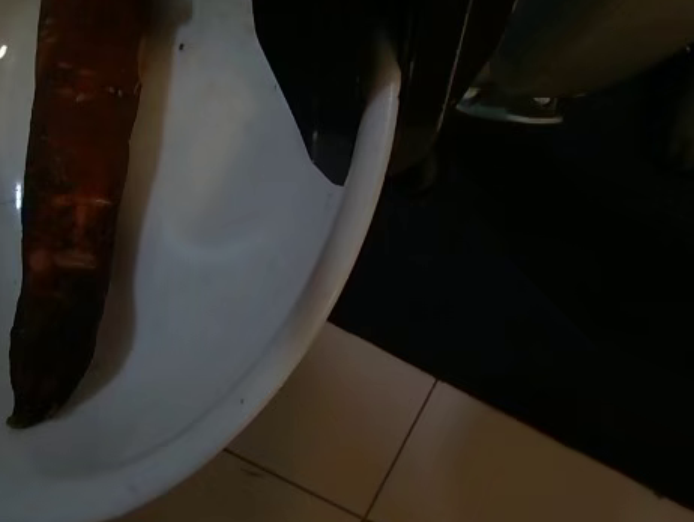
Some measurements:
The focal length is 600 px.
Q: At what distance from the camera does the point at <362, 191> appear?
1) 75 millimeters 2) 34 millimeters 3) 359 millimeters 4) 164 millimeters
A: 1
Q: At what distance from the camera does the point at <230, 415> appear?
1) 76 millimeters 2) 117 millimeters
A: 1
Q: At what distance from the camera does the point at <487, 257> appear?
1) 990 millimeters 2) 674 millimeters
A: 2
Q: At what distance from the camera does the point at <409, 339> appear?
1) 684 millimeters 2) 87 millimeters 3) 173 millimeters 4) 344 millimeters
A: 1
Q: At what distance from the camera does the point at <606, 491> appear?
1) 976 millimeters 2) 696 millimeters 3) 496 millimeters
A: 2
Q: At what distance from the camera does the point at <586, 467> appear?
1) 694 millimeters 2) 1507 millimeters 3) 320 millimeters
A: 1
